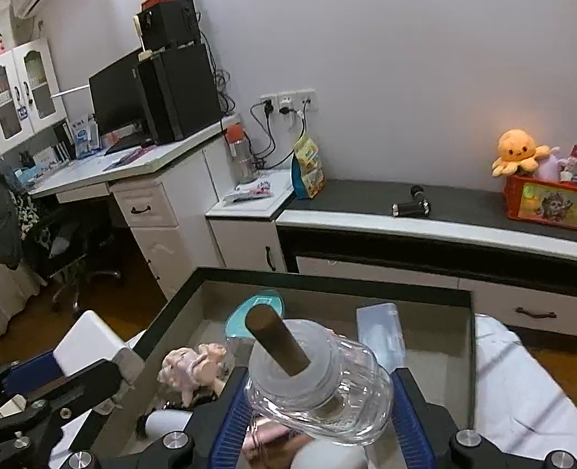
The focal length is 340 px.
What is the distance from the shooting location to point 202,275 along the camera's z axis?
1.156 ft

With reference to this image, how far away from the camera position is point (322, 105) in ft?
4.190

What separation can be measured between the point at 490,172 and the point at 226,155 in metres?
1.062

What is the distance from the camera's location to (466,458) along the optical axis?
57 mm

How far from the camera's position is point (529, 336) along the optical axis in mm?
943

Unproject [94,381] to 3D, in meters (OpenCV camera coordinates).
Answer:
(-0.094, 0.064, 0.129)

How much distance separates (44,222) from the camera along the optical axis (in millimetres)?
1481

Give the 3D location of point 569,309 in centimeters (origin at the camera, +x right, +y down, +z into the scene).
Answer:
(92.0, 20.4, 80.3)

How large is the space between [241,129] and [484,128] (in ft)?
3.138

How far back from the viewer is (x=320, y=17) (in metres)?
1.078

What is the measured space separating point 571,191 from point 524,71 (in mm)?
446

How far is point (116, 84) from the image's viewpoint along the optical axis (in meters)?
1.419

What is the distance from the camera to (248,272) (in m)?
0.330

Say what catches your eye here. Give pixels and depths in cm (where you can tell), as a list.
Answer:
- clear glass bottle [326, 393]
- pink figurine [194, 368]: 24.2 cm
- brown wick stick [277, 342]: 7.7 cm

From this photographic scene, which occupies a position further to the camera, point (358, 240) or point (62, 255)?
point (62, 255)

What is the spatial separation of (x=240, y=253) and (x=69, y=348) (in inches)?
46.99

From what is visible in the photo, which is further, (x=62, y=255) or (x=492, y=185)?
(x=62, y=255)

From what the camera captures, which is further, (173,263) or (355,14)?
(173,263)
